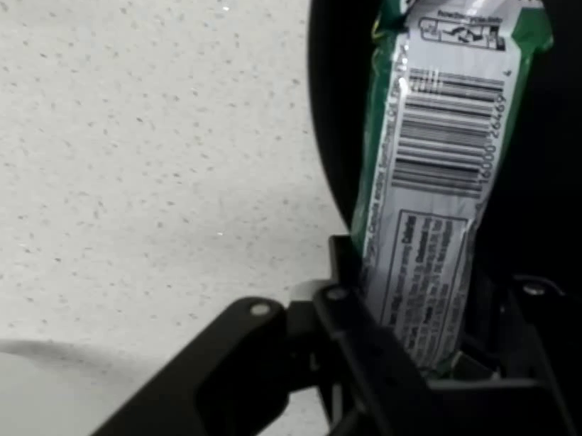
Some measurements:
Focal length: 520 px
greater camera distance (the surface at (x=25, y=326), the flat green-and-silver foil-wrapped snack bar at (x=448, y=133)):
surface at (x=25, y=326)
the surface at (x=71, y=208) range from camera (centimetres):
27.8
